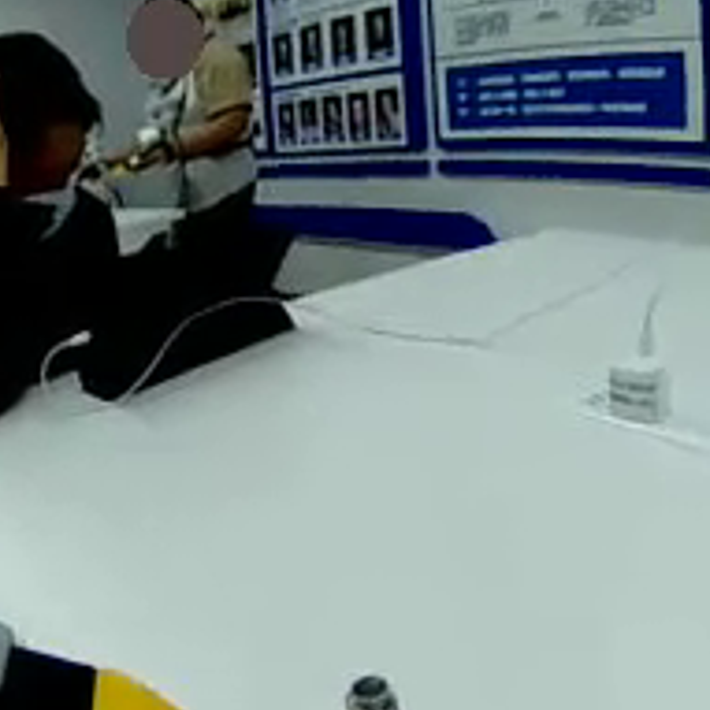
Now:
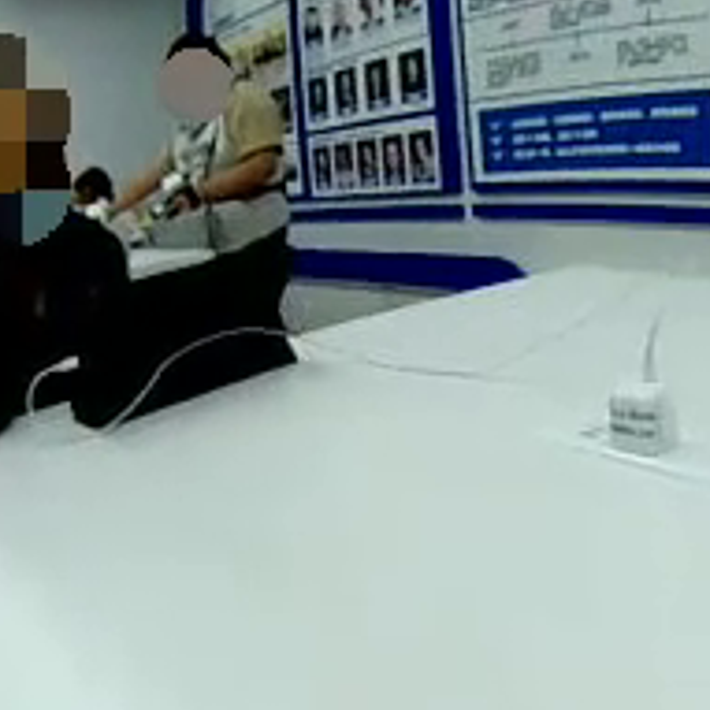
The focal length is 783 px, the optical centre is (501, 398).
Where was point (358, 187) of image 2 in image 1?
[323, 143]
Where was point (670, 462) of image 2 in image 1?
[667, 429]
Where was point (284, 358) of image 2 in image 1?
[282, 326]
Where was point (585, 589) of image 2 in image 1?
[604, 546]
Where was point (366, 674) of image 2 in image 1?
[422, 627]
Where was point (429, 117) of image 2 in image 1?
[395, 74]
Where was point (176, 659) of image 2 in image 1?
[242, 622]
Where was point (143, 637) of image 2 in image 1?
[205, 602]
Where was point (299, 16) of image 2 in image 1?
out of view
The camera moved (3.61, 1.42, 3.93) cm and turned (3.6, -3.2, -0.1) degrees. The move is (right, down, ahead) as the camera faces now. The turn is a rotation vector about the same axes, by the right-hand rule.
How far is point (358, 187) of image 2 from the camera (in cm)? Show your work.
In image 1: (323, 143)
Lens distortion: too large to triangulate
Depth by eye ≈ 351.8 cm
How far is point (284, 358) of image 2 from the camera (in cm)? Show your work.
In image 1: (282, 326)
Lens distortion: small
Without the rotation = (282, 326) rotated by (-3.6, 3.2, 0.1) degrees = (329, 376)
Shift in x = 329 - 284 = 45 px
Pixels from centre = 329 - 501 = -172 px
Depth = (focal length · move right - pixels from centre · move ahead) / shift = (783 · 3.61 - (-172) · 3.93) / 45 = (2826.63 - (-675.96)) / 45 = 3502.59 / 45 = 77.8 cm
